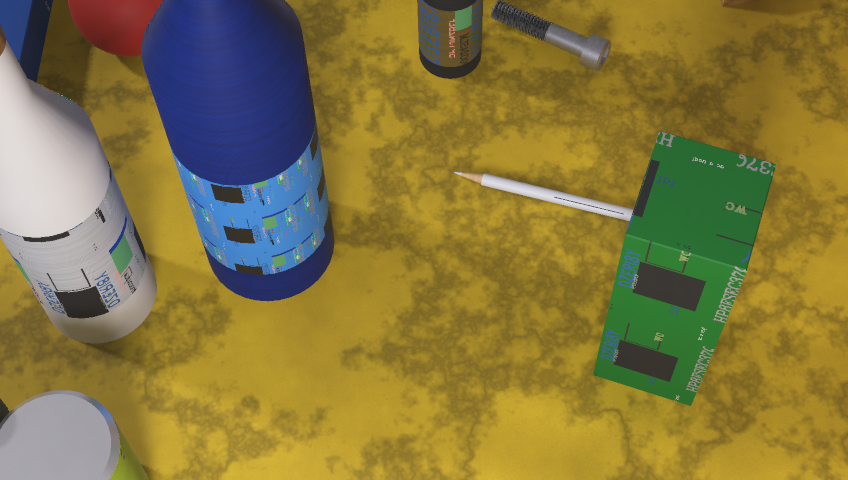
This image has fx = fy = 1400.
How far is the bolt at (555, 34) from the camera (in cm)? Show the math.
True size ≈ 9.4 cm
Endpoints: (493, 7), (606, 57)
Apparent size = √((606 - 493)² + (57 - 7)²) = 124 px
Distance = focal length × true size / apparent size = 1400 × 9.4 / 124 = 106.1 cm
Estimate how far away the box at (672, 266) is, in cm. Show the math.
True size ≈ 6.5 cm
Endpoints: (621, 252), (739, 286)
Apparent size = √((739 - 621)² + (286 - 252)²) = 123 px
Distance = focal length × true size / apparent size = 1400 × 6.5 / 123 = 74.0 cm
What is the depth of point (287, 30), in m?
0.751
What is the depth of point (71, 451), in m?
0.785
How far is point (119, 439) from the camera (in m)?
0.792
